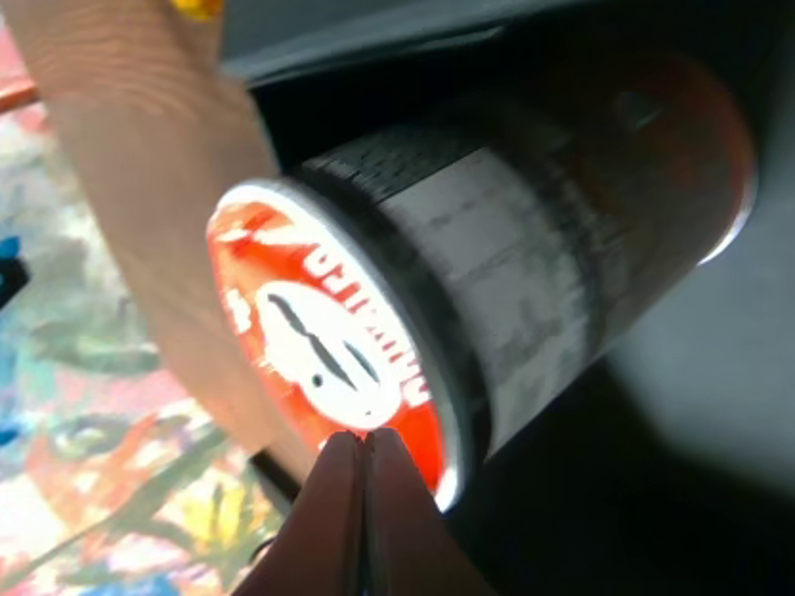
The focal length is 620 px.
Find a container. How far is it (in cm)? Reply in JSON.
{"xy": [440, 264], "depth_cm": 9.7}
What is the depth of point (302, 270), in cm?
10.7
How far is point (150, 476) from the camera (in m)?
1.315
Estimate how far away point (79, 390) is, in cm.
117.5
